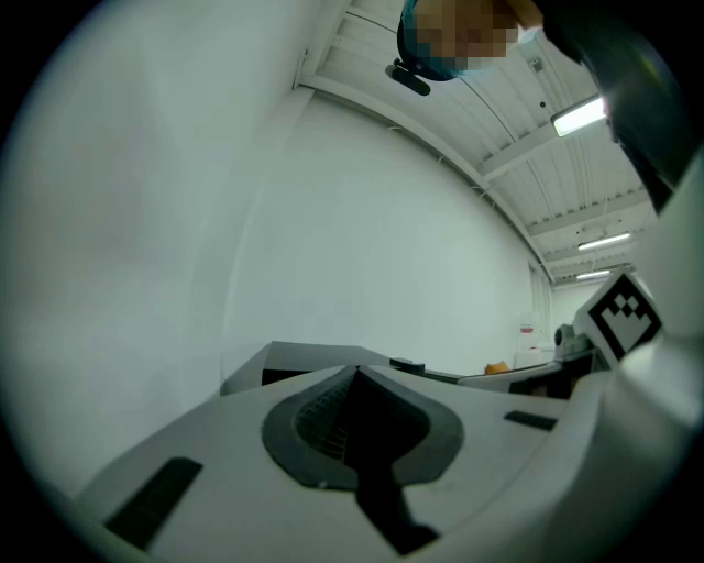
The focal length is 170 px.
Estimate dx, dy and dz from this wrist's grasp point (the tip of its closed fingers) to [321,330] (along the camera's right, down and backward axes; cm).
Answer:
(-13.7, 15.3, -55.2)

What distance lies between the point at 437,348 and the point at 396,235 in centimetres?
74.1

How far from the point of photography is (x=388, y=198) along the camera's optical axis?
3.211ft

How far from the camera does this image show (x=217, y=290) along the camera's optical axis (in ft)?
1.632

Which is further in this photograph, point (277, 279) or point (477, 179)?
point (477, 179)

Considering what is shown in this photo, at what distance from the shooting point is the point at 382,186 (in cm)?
97.7

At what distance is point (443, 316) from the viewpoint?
1.010 m

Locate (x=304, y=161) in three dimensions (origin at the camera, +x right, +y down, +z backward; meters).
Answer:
(-0.263, -0.644, -0.760)

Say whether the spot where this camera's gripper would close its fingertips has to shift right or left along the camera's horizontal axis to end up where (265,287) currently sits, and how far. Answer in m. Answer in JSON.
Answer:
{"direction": "left", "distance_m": 0.343}

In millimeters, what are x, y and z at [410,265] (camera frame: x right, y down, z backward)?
(342, -89, -949)

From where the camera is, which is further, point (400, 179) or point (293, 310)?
point (400, 179)

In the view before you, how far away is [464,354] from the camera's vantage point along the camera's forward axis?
41.80 inches

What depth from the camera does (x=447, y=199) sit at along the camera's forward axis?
134.0 centimetres

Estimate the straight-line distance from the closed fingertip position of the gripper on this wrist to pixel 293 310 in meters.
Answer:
0.574

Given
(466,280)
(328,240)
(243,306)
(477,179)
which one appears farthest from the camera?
(477,179)

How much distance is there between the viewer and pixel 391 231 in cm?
92.9

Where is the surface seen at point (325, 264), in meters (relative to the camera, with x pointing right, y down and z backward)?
(-0.123, -0.071, -0.718)

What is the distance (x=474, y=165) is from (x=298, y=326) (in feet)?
9.255

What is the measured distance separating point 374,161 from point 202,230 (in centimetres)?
109.0

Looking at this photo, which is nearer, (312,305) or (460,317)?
(312,305)

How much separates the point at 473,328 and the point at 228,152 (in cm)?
195.3

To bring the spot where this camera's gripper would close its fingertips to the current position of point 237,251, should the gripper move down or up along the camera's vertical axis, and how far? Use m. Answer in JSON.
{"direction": "up", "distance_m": 0.166}

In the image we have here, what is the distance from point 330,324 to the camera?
682 millimetres

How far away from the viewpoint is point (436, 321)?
0.969 meters

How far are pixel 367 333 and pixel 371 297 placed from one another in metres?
0.173

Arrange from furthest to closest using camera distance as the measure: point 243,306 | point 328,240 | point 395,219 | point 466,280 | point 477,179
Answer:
point 477,179 → point 466,280 → point 395,219 → point 328,240 → point 243,306

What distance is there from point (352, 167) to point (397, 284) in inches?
29.62
